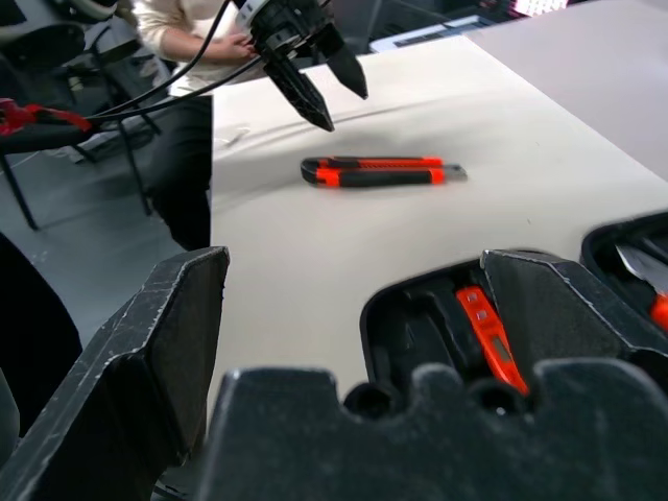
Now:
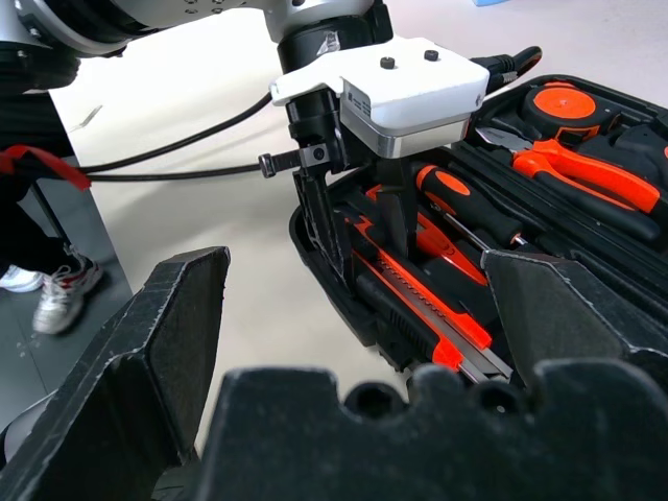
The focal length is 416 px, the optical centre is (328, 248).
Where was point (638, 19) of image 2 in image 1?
out of view
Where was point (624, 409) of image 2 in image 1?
on the gripper
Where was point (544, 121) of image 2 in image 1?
out of view
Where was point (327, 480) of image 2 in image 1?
on the gripper
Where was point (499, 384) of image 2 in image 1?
on the gripper
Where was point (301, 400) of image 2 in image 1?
on the gripper
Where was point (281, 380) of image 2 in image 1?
on the gripper
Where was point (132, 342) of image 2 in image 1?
on the gripper
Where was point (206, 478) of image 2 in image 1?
on the gripper
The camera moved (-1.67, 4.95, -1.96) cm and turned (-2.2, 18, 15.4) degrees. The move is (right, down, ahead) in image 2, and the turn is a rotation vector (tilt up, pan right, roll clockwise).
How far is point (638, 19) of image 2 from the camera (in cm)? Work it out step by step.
Same point in image 1: out of view, so can't triangulate
Depth by eye ~ 44.2 cm
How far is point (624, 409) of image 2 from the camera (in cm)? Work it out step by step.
Same point in image 1: it moves with the camera, so can't triangulate
Depth by eye ~ 4.8 cm
